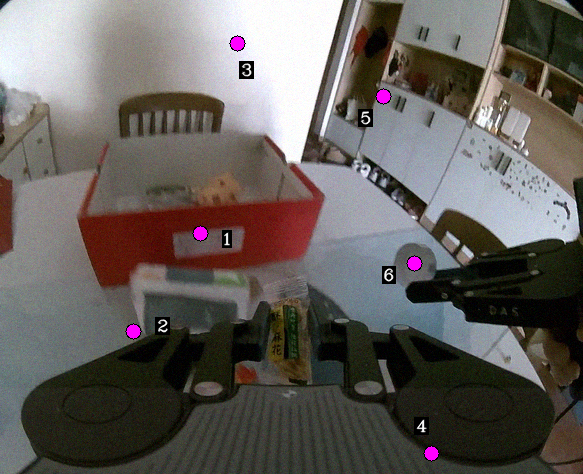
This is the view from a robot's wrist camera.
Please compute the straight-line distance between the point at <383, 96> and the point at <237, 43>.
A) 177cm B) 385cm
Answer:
A)
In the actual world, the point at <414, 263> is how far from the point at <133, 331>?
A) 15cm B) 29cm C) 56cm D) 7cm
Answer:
B)
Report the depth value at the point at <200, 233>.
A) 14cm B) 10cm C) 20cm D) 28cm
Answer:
D)
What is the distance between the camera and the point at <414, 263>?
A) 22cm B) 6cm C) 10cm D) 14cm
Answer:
A)
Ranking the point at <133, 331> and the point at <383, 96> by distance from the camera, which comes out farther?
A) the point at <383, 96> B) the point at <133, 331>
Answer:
A)
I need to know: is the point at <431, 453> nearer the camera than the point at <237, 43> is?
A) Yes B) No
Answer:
A)
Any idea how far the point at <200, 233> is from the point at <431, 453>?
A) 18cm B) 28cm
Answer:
B)
